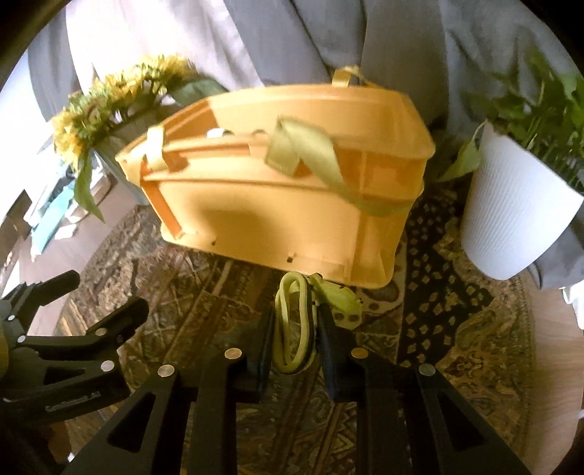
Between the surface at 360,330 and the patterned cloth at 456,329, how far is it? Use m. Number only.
0.099
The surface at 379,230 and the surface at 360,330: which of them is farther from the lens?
surface at 360,330
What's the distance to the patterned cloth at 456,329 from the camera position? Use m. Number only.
0.167
